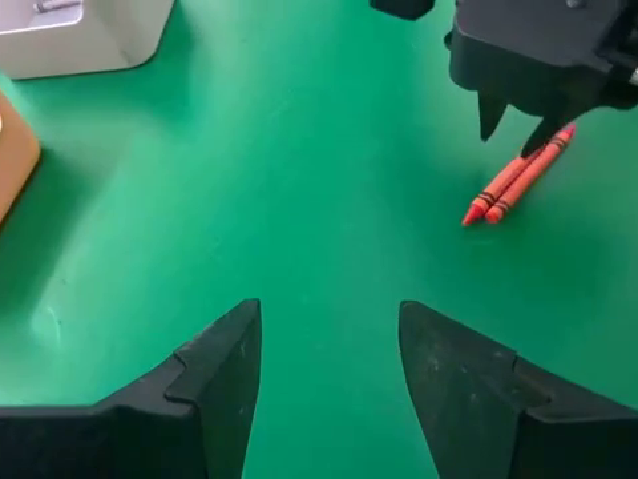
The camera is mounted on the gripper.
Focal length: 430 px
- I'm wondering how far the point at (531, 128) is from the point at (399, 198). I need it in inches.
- 4.1 inches.
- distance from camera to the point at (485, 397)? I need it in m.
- 0.068 metres.
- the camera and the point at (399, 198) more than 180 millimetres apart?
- Yes.
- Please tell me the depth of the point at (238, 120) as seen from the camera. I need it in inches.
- 13.7 inches.
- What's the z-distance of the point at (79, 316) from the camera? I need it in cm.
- 28.6 centimetres.
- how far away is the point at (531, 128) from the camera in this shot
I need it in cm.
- 30.1 centimetres.
